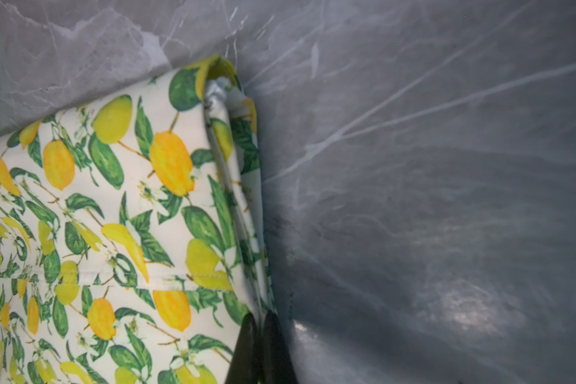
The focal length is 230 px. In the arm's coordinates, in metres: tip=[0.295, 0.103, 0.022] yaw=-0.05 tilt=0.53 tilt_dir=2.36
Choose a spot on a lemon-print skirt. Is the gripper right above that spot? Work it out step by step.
Lemon-print skirt: at (101, 223)
Going straight down, the gripper lands at: (273, 310)
Error right in the picture ≈ -0.090 m
Error up in the picture ≈ 0.034 m
Picture right, in the arm's axes = (cos(yaw), sin(yaw)) = (cos(-0.05), sin(-0.05)) = (0.999, -0.050)
Picture up, in the arm's axes = (-sin(yaw), cos(yaw)) = (0.050, 0.999)
Move = error right × picture right + error up × picture up = -0.090 × (0.999, -0.050) + 0.034 × (0.050, 0.999) = (-0.088, 0.038) m
New position = tip + move = (0.295, 0.103) + (-0.088, 0.038) = (0.207, 0.141) m
Length of the move = √((-0.088)² + 0.038²) = 0.096 m
Lined up (within 0.02 m)? 0.096 ≥ 0.02, so no
